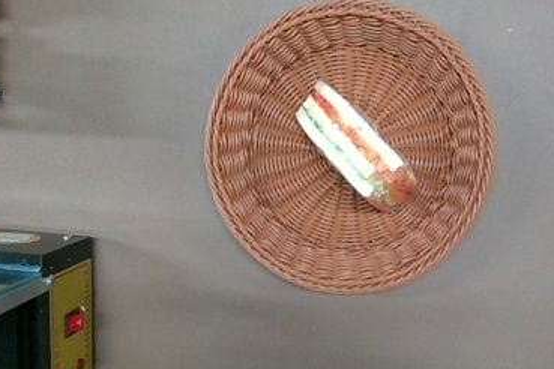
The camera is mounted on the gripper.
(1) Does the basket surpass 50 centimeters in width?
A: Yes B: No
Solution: B: No
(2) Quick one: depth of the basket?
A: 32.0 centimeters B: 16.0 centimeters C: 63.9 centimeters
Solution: C: 63.9 centimeters
